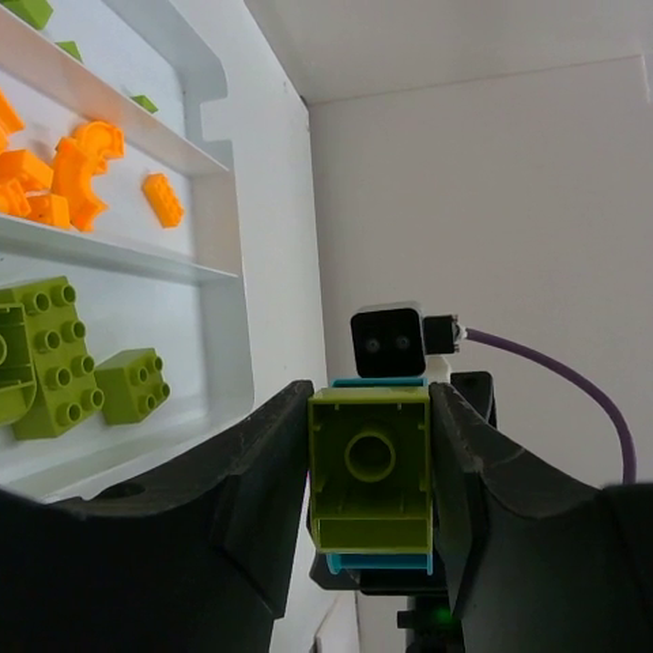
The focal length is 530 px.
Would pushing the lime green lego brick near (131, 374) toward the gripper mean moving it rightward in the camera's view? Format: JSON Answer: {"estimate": "yes"}
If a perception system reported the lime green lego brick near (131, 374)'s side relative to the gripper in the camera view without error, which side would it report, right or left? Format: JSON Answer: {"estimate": "left"}
